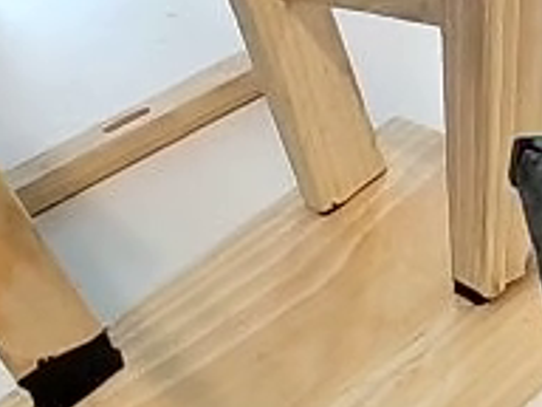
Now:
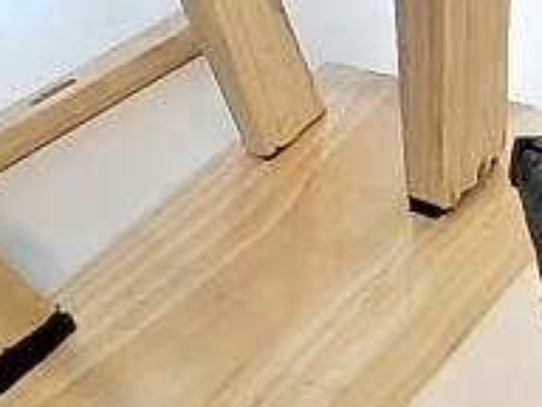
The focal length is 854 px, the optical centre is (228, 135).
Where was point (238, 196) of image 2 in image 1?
[291, 250]
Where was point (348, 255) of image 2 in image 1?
[392, 323]
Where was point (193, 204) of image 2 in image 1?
[243, 251]
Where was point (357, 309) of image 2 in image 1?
[395, 383]
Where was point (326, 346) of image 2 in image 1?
out of view
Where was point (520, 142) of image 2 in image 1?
on the gripper
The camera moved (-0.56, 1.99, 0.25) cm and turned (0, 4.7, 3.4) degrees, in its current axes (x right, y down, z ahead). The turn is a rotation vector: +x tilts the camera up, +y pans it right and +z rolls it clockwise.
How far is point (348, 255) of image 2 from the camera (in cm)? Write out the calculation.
In image 1: (392, 323)
Lens distortion: small
Without the rotation = (392, 323) rotated by (0, -4.7, -3.4) degrees = (331, 313)
Parallax in y = 313 − 255 = 58 px
Pixels from centre = 313 − 135 = 178 px
Depth = (focal length × move down − pixels from centre × move ahead) ÷ parallax = (854 × 1.99 − 178 × 0.25) ÷ 58 = (1699.46 − 44.5) ÷ 58 = 1654.96 ÷ 58 = 28.5 cm
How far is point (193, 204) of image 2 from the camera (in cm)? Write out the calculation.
In image 1: (243, 251)
Lens distortion: small
Without the rotation = (243, 251) rotated by (0, -4.7, -3.4) degrees = (180, 252)
Parallax in y = 252 − 204 = 48 px
Pixels from centre = 252 − 135 = 117 px
Depth = (focal length × move down − pixels from centre × move ahead) ÷ parallax = (854 × 1.99 − 117 × 0.25) ÷ 48 = (1699.46 − 29.25) ÷ 48 = 1670.21 ÷ 48 = 34.8 cm
